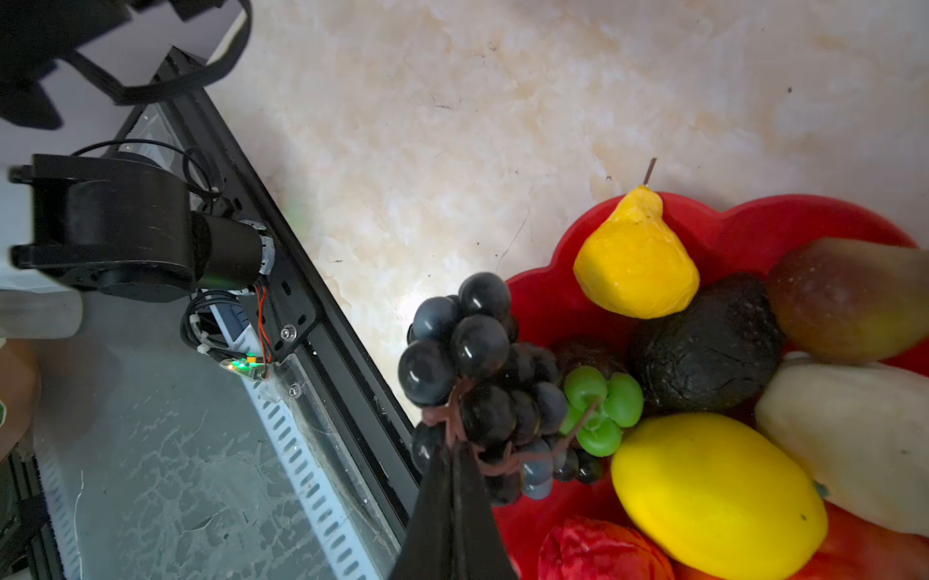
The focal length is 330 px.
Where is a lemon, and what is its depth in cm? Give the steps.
Location: (714, 492)
Opposite edges: (671, 556), (764, 438)
Size in pixels = √((764 - 671)² + (556 - 438)²) = 150 px
Physical size ≈ 6.9 cm
Distance = focal length × physical size / size in pixels = 330 × 6.9 / 150 = 15.2 cm
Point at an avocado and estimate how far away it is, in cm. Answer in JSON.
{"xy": [704, 355], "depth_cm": 15.7}
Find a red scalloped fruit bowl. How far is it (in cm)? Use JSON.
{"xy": [737, 240], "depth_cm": 17.3}
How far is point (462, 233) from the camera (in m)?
0.266
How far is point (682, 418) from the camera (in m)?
0.168
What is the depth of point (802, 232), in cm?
16.1
